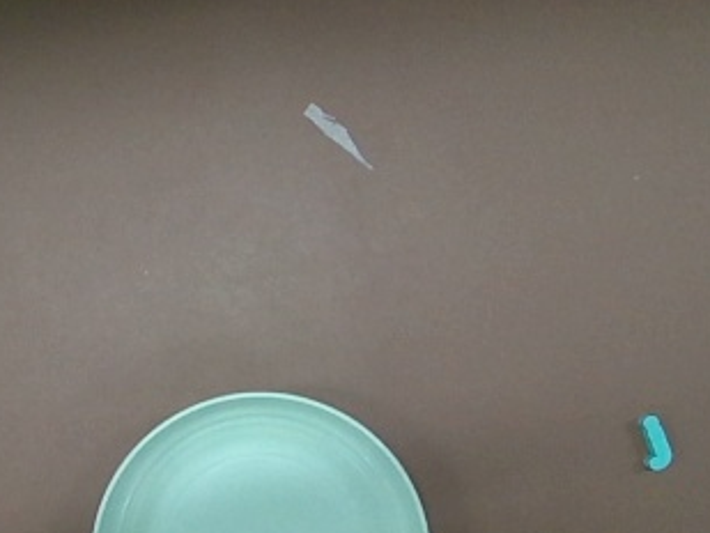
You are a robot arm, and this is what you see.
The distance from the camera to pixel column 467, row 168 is 565 mm.
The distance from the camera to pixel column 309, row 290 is 546 mm.
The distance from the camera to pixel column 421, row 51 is 569 mm.
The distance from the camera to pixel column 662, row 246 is 573 mm.
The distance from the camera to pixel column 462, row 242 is 560 mm.
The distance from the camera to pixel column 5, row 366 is 519 mm.
